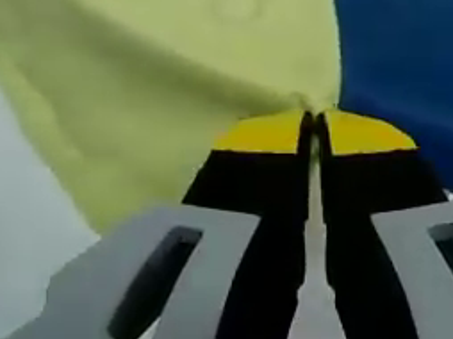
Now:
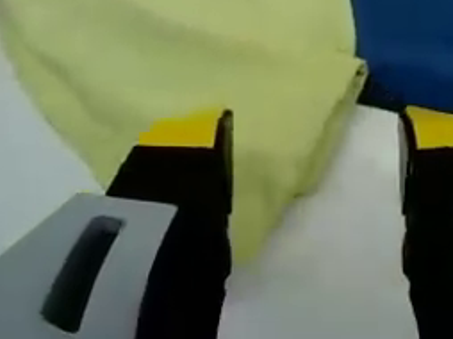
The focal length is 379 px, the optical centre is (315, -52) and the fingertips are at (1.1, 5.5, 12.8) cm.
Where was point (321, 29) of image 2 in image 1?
[308, 64]
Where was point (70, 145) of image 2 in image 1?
[50, 167]
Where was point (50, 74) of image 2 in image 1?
[30, 86]
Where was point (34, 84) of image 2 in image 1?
[14, 95]
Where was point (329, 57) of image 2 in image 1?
[313, 97]
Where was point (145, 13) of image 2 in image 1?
[130, 31]
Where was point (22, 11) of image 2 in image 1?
[4, 14]
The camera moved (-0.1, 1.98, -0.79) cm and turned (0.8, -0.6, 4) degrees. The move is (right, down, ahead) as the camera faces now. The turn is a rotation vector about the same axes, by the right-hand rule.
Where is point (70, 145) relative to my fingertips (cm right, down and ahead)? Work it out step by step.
In image 1: (50, 167)
Lens distortion: too large to triangulate
Estimated depth ~ 14.7 cm
Right of the camera ~ -12.7 cm
Down from the camera ~ 10.3 cm
From the fingertips = (right, down, depth) - fingertips = (-12.7, 10.3, 14.7) - (1.1, 5.5, 12.8) = (-13.8, 4.8, 1.9) cm
Between the fingers? no
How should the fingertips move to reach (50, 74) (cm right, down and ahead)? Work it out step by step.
In image 1: (30, 86)
Lens distortion: too large to triangulate
Estimated depth ~ 18.7 cm
Right of the camera ~ -16.7 cm
Down from the camera ~ 8.0 cm
From the fingertips = (right, down, depth) - fingertips = (-16.7, 8.0, 18.7) - (1.1, 5.5, 12.8) = (-17.8, 2.5, 5.9) cm
Between the fingers? no
